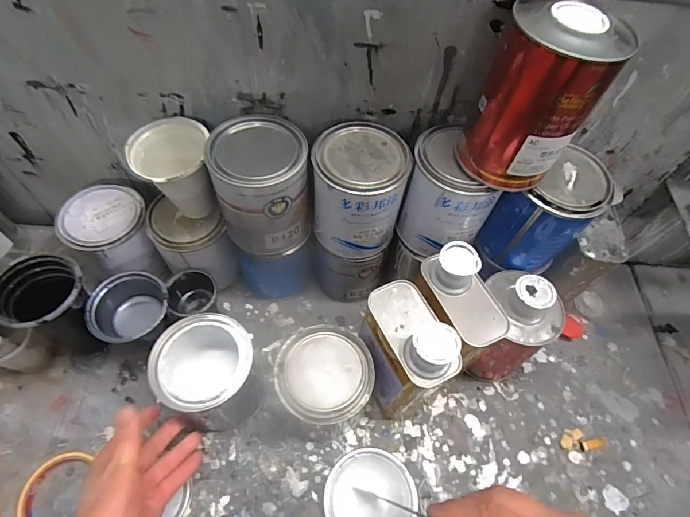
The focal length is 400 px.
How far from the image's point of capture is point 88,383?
54.6 centimetres

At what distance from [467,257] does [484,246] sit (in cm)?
10.3

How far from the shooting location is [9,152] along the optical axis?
1.793ft

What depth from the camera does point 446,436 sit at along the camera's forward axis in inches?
21.32

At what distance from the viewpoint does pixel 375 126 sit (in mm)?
454

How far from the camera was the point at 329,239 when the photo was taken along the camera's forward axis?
0.519m

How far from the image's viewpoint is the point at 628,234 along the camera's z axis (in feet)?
2.129

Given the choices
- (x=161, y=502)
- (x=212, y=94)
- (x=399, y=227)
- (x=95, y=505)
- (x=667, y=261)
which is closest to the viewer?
(x=95, y=505)

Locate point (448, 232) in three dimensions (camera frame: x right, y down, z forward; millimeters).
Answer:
(122, -30, 478)

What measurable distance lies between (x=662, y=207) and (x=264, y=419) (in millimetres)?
663

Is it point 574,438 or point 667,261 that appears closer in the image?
point 574,438

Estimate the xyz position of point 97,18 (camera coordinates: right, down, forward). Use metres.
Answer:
(-0.243, -0.236, 0.396)

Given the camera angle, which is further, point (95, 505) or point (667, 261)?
point (667, 261)

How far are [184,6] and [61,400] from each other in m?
0.506

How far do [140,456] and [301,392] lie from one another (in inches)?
6.96

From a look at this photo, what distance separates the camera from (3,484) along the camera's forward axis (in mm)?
477

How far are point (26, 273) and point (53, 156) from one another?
18.3cm

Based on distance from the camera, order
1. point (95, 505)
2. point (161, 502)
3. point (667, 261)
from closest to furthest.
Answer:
point (95, 505) < point (161, 502) < point (667, 261)

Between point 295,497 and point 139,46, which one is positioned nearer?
point 139,46

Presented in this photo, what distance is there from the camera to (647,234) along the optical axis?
65.3cm

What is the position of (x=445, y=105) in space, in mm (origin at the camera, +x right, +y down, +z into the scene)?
(115, -176, 462)

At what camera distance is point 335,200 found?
43.9 cm

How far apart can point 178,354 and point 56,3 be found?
397mm
